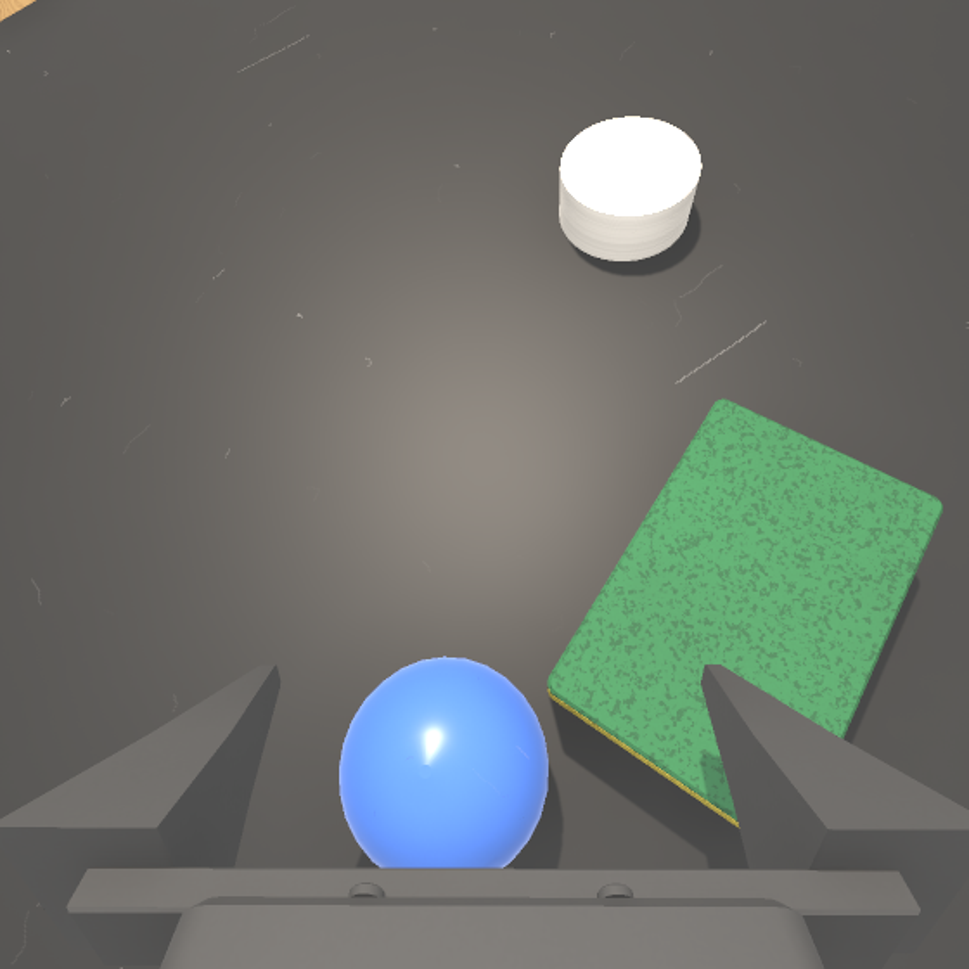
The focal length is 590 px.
Q1. Relative to the hand, does the ball seen at <443, 769> fall on the left or right?
A1. left

Q2. What lateral offset separates the sponge seen at <744, 594> from the gripper's fingertips?
A2. right: 7.2 cm

Q3. Left or right of the claw is the cylinder seen at <627, 187>?
A3. right

Q4. Forward distance along the approach axis, fingertips to the sponge seen at <744, 594>?
A4. around 3.8 cm

Q5. need to line up on the point at <310, 146>, how much each way
A5. left: 9.4 cm, then up: 10.4 cm

Q6. how far is the cylinder seen at <627, 187> in front of gripper along the direction its pointing
A6. around 17.8 cm

Q7. Shift needed to aim at the point at <317, 80>, excluding any forward motion?
A7. left: 9.7 cm, then up: 13.7 cm

Q8. How far must I translate sideways so my jaws align with the point at <123, 521>?
A8. left: 14.5 cm

